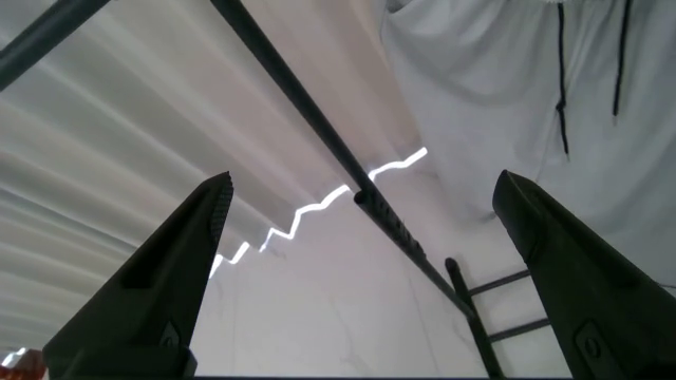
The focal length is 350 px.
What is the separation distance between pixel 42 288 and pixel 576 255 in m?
2.11

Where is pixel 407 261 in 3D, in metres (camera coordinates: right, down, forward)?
(0.264, 0.251, 1.251)

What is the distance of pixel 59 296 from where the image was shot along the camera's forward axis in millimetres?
1649

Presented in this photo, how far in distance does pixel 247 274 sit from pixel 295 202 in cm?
41.6

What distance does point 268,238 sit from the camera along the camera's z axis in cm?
166.6

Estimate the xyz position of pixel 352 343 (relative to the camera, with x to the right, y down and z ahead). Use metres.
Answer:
(0.060, 0.523, 1.185)

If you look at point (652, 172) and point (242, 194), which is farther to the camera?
point (242, 194)

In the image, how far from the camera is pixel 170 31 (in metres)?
0.91

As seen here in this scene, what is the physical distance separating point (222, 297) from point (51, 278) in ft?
2.51

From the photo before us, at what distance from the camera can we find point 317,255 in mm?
1465

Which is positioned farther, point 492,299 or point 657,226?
point 492,299

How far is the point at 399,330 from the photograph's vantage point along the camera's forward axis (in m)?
1.13

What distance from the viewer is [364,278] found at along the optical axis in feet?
4.26

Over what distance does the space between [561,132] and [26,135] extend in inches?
54.54

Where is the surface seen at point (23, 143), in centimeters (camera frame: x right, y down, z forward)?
(-97.2, -15.7, 105.8)

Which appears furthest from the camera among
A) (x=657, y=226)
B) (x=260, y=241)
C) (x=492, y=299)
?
(x=260, y=241)

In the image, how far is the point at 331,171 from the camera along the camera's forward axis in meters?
1.44

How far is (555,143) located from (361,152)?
3.187 ft

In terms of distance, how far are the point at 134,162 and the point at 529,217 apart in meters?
1.33

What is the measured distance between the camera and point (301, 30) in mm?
981

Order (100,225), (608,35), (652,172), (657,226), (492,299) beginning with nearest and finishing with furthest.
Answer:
(608,35) → (652,172) → (657,226) → (492,299) → (100,225)

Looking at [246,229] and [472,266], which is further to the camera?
[246,229]

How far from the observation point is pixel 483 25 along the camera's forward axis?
1.234 feet
